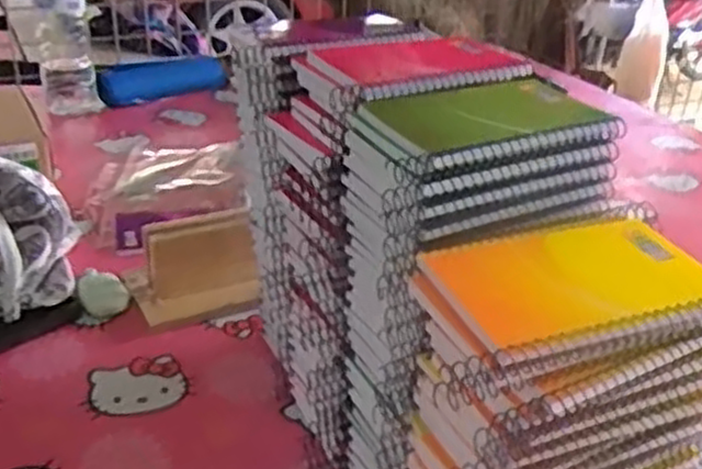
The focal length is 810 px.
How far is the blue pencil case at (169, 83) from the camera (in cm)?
135.1
